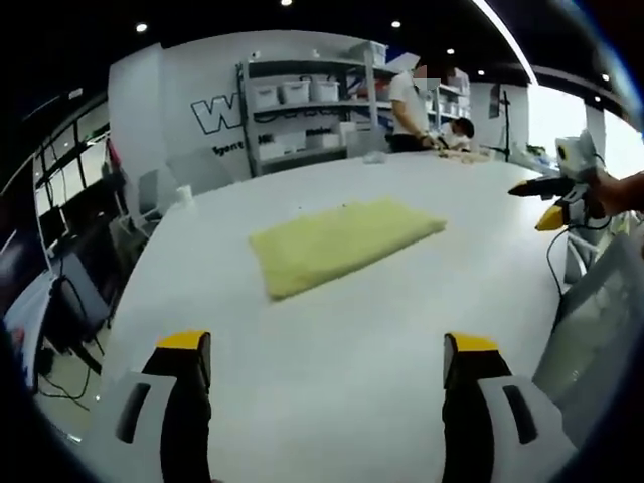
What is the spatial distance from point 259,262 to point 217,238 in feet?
0.581

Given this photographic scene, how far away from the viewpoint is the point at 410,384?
15.6 cm

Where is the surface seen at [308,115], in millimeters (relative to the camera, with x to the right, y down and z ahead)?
(-234, -1700, 2534)

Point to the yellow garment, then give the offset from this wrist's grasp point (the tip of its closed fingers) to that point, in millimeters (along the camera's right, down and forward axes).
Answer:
(337, 242), offset (24, -48, 256)

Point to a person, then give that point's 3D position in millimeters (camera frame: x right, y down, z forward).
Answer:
[411,111], at (681, -1032, 1377)

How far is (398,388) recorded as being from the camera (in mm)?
154

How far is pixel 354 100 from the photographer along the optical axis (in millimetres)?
2236

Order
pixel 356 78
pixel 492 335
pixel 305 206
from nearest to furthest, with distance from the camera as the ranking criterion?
pixel 492 335, pixel 305 206, pixel 356 78

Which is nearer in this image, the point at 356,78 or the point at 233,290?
the point at 233,290

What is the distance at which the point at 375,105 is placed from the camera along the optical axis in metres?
2.193

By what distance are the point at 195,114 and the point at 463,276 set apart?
110.54 inches

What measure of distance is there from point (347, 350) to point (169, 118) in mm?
2794

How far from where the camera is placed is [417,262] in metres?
0.316

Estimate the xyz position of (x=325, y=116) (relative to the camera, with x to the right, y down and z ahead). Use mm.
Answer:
(-2, -1756, 2653)

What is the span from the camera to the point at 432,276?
0.282m

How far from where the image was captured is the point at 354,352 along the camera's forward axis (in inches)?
7.80

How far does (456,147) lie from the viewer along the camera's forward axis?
167.8cm

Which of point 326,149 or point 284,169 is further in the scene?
point 284,169

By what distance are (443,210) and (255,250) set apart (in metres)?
0.449
